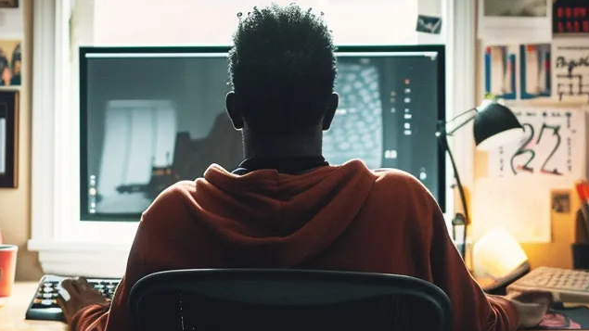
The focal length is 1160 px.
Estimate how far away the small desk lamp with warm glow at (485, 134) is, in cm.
235.5
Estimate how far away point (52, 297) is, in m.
2.26
